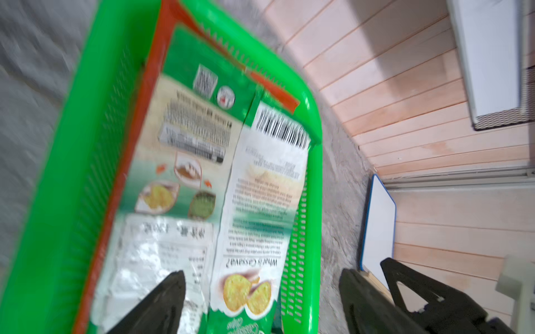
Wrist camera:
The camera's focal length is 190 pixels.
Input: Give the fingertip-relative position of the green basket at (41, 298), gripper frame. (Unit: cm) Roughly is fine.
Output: 13 cm left, 2 cm down and 0 cm forward in the gripper frame.
